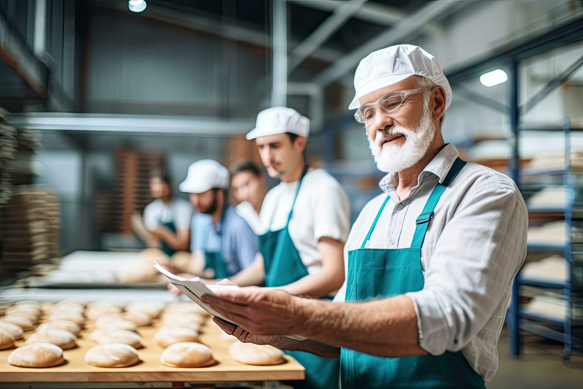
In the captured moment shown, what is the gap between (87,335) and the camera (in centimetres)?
197

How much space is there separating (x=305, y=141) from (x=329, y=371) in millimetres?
1007

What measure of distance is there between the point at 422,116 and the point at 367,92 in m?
0.16

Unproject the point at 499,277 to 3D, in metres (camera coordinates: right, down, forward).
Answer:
(0.43, 0.17, 0.96)

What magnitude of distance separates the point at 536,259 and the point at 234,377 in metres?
4.22

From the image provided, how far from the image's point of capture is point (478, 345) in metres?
1.09

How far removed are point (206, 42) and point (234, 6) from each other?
0.36 m

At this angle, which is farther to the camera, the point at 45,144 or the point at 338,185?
the point at 45,144

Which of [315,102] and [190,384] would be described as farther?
[315,102]

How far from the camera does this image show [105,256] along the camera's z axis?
3.61 meters

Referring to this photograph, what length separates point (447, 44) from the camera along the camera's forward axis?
6.59 m

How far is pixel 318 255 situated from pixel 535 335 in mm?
4201

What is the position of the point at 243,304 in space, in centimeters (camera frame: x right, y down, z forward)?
(-9, 20, 87)

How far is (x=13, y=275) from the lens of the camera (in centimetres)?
200

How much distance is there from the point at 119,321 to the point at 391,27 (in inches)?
233

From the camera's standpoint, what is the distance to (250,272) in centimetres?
249

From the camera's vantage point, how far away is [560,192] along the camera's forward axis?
14.7 ft

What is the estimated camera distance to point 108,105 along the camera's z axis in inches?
140

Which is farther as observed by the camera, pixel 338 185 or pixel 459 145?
pixel 459 145

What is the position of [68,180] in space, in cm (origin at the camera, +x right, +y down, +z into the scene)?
(-167, -10, 353)

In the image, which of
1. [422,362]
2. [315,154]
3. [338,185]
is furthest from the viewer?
[315,154]

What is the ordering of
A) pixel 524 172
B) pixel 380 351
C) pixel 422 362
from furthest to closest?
pixel 524 172 → pixel 422 362 → pixel 380 351

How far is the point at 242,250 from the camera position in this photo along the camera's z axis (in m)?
2.92
